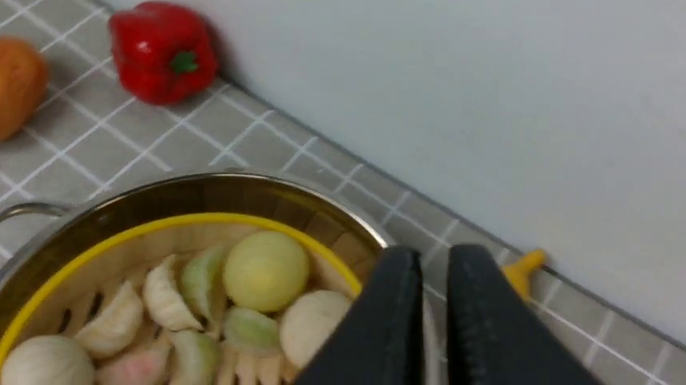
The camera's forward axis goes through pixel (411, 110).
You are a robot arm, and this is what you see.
[request] Hey, could you tell me where the red pepper sits relative to the gripper camera? Give me x, y, z in inches, with the axes defined as x right, y down, z forward.
[reply] (-7.5, -1.6, 22.0)
